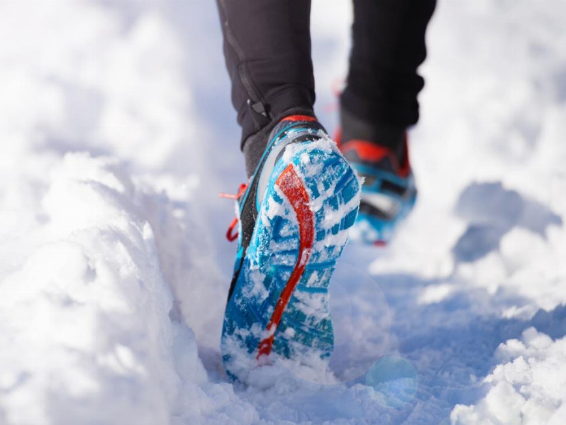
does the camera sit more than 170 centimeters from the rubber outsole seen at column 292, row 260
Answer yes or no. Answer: No.
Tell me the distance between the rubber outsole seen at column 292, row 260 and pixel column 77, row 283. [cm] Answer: 22.0 centimeters.
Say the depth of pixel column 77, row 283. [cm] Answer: 62.0 centimeters.
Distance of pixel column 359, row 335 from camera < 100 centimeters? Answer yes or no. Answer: Yes.
